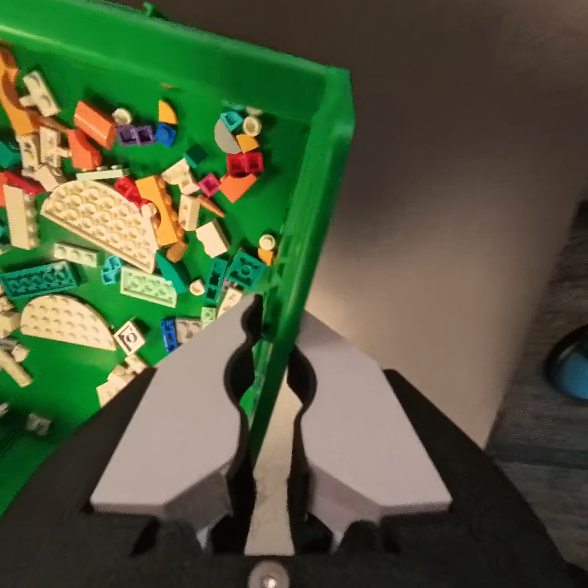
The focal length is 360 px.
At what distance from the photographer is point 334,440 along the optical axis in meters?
0.073

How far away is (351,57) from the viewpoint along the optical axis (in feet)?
0.535

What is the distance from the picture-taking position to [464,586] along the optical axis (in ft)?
0.153

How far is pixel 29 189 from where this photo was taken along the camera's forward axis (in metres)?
0.181

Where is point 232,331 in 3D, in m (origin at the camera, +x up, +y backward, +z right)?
(-0.013, -0.109, -0.019)

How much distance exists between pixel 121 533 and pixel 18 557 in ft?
0.049

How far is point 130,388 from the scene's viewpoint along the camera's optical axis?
0.084m

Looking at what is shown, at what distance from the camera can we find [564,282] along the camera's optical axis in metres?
0.940

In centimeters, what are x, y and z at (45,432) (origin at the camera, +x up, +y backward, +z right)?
(-10.7, -25.3, -18.9)

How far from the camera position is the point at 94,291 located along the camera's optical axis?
20.4cm

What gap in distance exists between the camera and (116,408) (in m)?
0.078

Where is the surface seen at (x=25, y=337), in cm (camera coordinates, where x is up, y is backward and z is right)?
(-3.0, -21.9, -17.2)

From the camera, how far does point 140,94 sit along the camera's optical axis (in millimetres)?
165

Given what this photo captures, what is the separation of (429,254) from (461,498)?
5.66 inches
